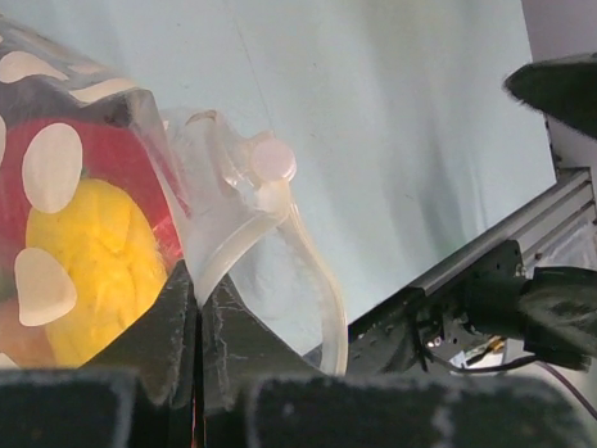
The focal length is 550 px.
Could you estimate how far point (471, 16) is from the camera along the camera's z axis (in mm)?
642

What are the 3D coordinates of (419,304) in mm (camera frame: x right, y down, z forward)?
(116, 79, 574)

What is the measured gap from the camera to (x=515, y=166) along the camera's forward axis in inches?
27.77

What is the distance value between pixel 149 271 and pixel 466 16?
56.6 cm

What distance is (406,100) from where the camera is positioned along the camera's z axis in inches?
22.36

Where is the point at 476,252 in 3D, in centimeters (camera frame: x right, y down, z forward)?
(19.0, 3.0, 64.2)

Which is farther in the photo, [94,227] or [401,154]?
[401,154]

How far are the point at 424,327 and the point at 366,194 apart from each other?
0.150m

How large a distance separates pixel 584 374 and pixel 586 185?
25.5cm

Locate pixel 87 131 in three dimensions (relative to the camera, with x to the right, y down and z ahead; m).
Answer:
(-0.073, -0.032, 0.182)

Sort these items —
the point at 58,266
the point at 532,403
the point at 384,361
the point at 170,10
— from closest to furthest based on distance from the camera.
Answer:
the point at 532,403, the point at 58,266, the point at 170,10, the point at 384,361

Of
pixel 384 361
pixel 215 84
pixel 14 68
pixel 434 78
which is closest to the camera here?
pixel 14 68

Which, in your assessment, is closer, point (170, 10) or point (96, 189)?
point (96, 189)

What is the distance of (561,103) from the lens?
8.62 inches

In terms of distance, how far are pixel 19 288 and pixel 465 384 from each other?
17.1cm

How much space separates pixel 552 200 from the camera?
2.496ft

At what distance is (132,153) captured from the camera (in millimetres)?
185

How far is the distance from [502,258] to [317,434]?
2.203 feet

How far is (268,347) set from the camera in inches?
3.46

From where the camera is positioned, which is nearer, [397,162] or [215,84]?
[215,84]

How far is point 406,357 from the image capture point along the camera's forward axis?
0.564 meters

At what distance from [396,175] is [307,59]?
0.494 ft

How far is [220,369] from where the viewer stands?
3.08 inches
